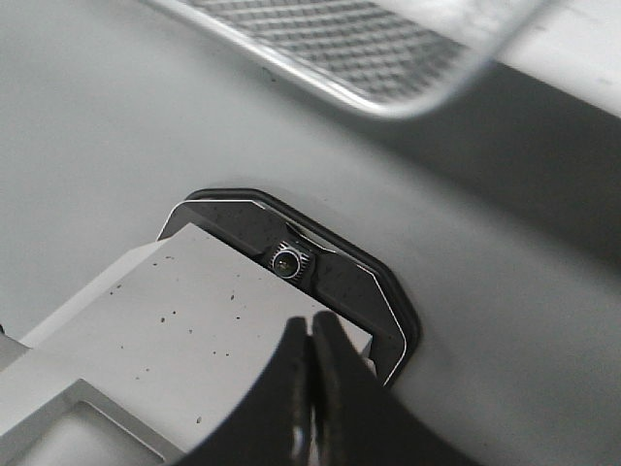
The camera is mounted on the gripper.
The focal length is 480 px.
### The spot at (283, 446) — depth in metres? Answer in JSON.
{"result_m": 0.06}

### In this picture, how far from the camera is the spot at (291, 423) in metres? Answer in JSON.
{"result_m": 0.07}

### How far away does the spot at (337, 403) sit from the point where this was shot in metres? Answer in JSON.
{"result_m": 0.08}

### Distance of the spot at (359, 375) relative to the spot at (291, 423) in metres? Answer in JSON.
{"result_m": 0.02}

### How far is the spot at (282, 394) from where the picture was taken in metres? Answer in JSON.
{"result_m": 0.08}

### Distance to the spot at (542, 24) exceeds distance to the spot at (342, 409) by how much in metres? Answer in JSON.
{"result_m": 0.13}

### Where along the depth axis is the spot at (359, 375), counting from the camera in metres? Answer in JSON.
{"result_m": 0.08}

